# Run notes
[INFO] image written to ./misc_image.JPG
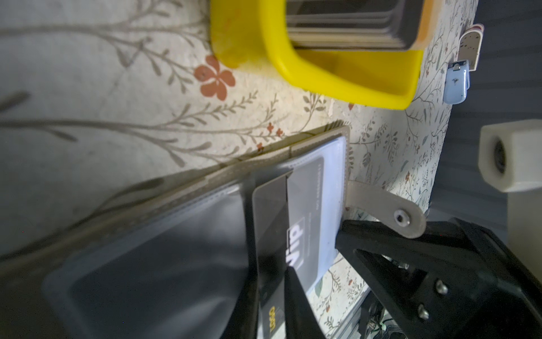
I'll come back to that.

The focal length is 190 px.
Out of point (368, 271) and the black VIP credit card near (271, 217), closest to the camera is the black VIP credit card near (271, 217).
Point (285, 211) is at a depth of 9 centimeters.
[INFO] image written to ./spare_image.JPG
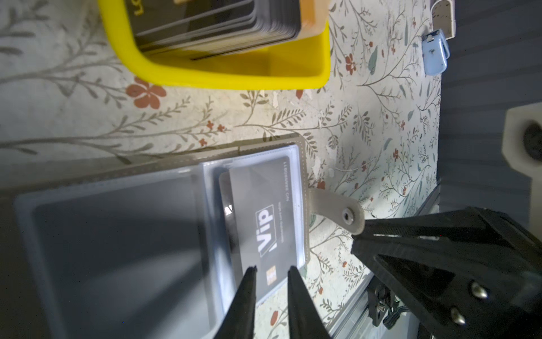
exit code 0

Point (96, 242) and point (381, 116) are 28 centimeters apart.
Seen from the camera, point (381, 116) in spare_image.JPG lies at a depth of 24 centimeters.
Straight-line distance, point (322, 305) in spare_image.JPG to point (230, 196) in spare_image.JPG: 17 centimeters.
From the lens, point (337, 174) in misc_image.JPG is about 13 centimeters away.
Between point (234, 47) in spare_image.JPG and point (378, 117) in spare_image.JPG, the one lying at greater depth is point (378, 117) in spare_image.JPG.
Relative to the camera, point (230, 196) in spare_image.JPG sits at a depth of 11 centimeters.
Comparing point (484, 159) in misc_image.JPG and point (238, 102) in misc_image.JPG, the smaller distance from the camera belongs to point (238, 102) in misc_image.JPG.
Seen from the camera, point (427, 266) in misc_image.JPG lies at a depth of 11 centimeters.
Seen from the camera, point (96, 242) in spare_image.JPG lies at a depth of 7 centimeters.
